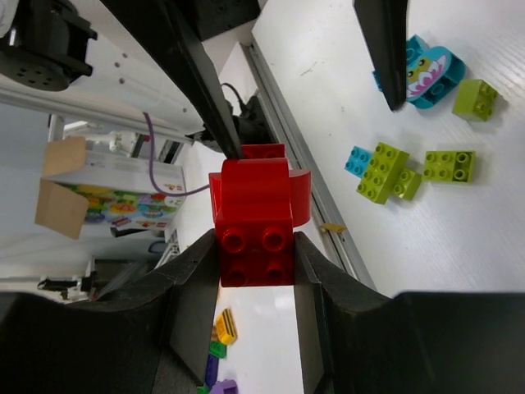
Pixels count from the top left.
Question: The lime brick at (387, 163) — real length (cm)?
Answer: 6.1 centimeters

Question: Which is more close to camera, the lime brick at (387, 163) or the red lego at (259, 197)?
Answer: the red lego

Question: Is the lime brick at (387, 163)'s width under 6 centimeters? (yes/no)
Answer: yes

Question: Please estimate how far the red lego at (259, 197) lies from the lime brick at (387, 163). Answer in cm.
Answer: 24.8 centimeters

